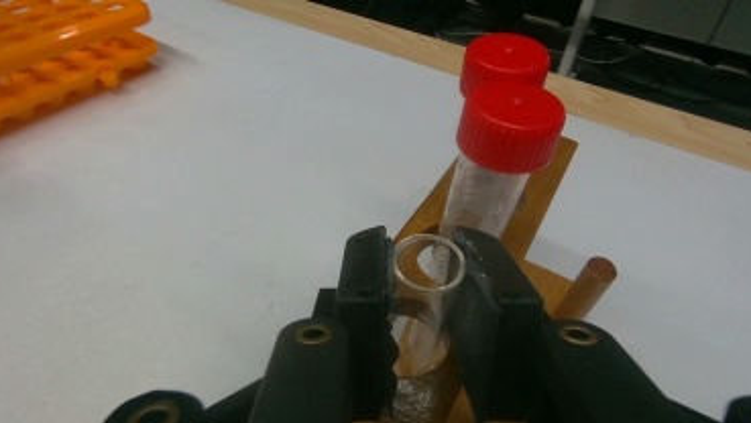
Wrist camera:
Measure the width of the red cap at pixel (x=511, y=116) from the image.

20 mm

